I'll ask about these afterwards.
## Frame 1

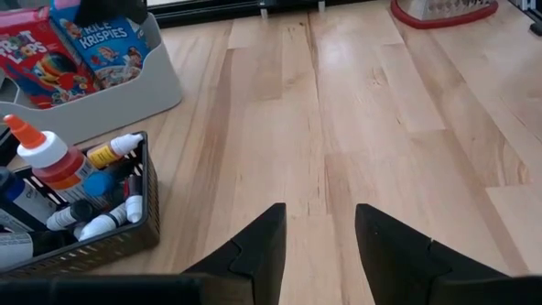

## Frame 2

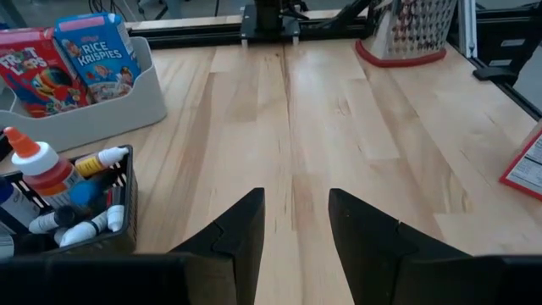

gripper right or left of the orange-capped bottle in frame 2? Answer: Right
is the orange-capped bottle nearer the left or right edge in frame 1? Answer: Left
